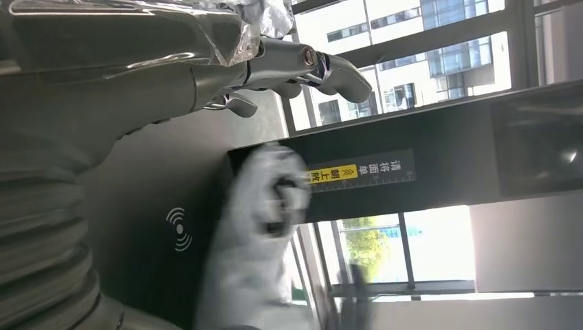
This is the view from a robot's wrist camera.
> What's the camera's distance to the point at (311, 202)?
A. 46.1cm
B. 89.3cm
C. 23.8cm
D. 12.3cm
A. 46.1cm
